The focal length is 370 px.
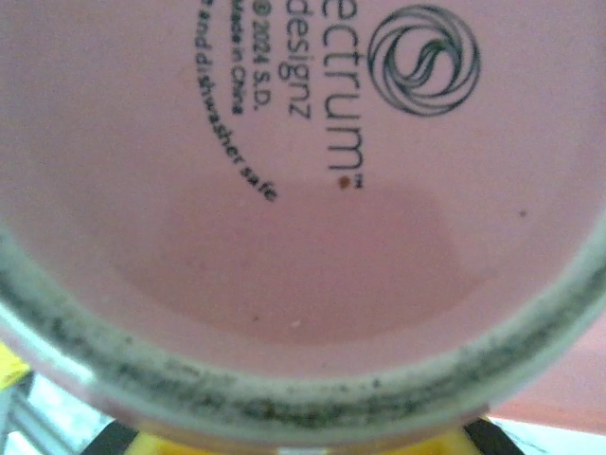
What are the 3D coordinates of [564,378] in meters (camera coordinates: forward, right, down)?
(0.220, 0.156, 0.088)

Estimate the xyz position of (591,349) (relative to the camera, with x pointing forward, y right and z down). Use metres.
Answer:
(0.216, 0.169, 0.069)

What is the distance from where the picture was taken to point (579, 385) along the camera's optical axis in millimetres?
216

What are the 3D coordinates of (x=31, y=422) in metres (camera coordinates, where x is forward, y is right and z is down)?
(0.557, -0.409, 0.289)

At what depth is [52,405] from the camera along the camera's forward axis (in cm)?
53.5

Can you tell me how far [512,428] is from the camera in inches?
9.15

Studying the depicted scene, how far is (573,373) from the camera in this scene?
0.717 ft

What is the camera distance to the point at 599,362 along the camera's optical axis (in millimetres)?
213

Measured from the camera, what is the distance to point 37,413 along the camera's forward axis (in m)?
0.554

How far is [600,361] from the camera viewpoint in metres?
0.213

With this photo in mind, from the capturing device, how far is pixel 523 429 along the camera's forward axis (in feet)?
0.754

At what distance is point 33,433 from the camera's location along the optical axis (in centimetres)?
54.8
